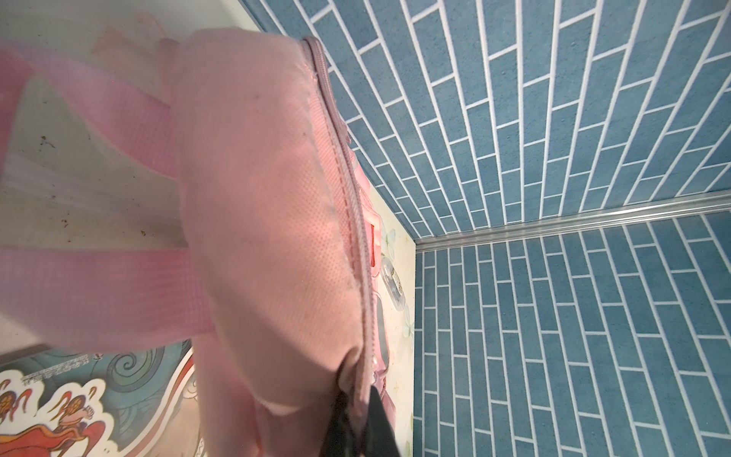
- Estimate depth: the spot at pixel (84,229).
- 18 cm
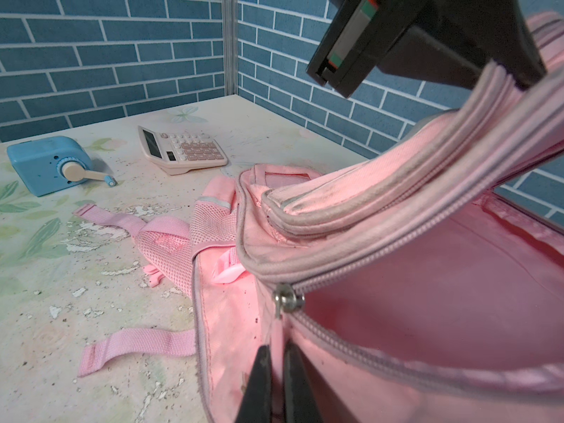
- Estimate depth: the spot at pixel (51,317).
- 23 cm
